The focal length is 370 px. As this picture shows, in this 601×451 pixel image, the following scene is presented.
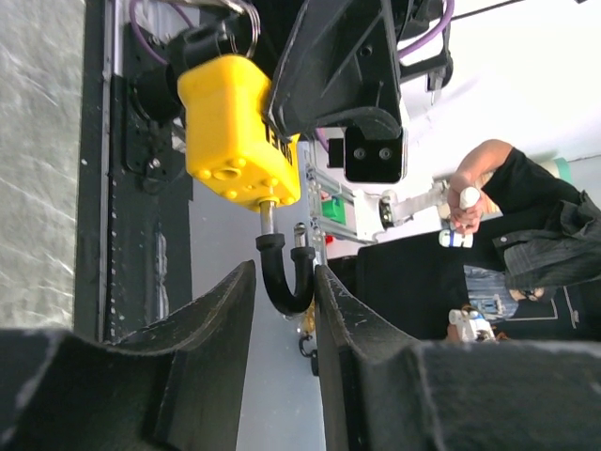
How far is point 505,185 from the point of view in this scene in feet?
2.733

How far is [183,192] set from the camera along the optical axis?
0.502 meters

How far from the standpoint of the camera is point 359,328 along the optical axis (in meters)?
0.083

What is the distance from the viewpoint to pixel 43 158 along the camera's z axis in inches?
13.75

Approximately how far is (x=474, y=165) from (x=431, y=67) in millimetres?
311

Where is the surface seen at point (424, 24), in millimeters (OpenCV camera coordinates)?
(95, -153, 275)

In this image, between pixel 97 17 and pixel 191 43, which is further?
pixel 97 17

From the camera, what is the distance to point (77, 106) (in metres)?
0.389

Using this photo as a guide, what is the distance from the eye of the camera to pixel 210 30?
141 millimetres

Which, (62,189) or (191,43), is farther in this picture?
(62,189)

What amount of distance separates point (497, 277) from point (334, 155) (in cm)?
71.1

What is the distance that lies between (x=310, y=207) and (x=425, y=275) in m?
0.343

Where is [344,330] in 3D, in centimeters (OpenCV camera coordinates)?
(1.0, 2.3, 8.2)

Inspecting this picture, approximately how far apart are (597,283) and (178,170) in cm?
83.0

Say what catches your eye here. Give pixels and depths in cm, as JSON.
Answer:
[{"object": "black U-shaped shackle", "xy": [283, 288], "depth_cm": 13.0}]

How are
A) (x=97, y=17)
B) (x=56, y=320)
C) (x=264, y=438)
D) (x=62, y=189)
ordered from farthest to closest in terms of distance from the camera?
(x=264, y=438)
(x=97, y=17)
(x=62, y=189)
(x=56, y=320)

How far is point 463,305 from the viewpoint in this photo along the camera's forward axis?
2.767 feet

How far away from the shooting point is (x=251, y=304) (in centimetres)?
13.1
